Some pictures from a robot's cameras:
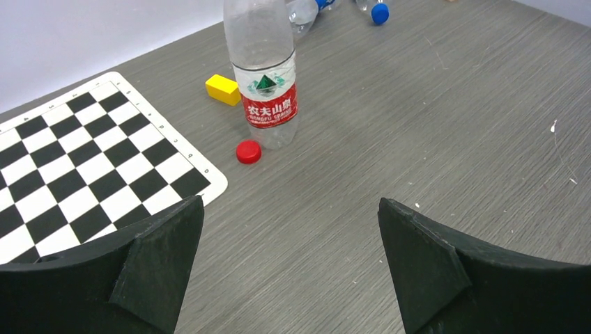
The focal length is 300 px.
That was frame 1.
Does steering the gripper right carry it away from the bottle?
Yes
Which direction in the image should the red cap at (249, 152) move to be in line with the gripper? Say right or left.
Right
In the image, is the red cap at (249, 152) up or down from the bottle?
Down
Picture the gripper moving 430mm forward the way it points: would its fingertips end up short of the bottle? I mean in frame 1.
No
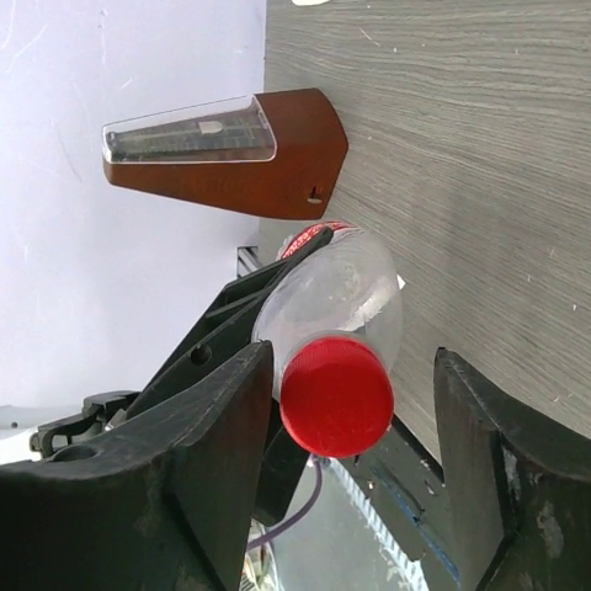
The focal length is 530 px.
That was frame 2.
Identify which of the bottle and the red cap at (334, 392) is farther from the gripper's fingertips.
The bottle
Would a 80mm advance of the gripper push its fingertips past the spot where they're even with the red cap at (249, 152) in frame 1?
No
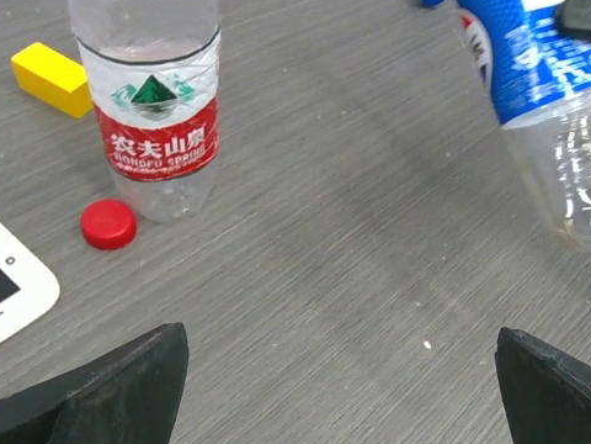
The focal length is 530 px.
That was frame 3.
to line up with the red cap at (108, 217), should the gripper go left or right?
Left
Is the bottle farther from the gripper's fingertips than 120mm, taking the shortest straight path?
Yes
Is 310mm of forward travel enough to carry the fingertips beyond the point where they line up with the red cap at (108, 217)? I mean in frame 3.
Yes
